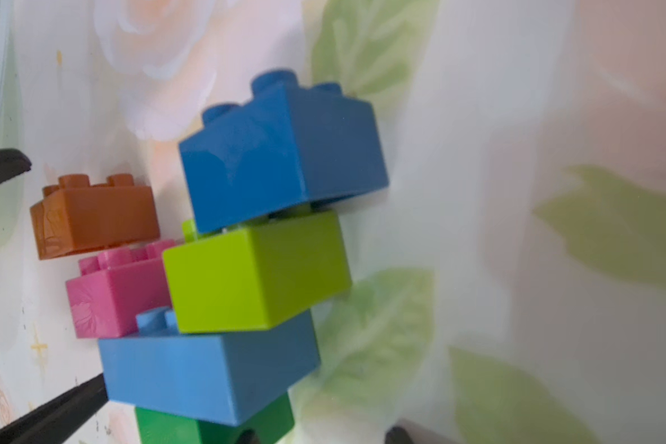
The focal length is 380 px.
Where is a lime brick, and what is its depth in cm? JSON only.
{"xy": [251, 275], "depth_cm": 8.1}
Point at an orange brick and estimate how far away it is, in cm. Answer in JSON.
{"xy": [85, 217], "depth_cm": 12.7}
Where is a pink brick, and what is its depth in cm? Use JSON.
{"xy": [119, 287], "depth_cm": 12.1}
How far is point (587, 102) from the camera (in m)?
0.066
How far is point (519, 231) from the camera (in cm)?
7.6
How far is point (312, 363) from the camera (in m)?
0.107
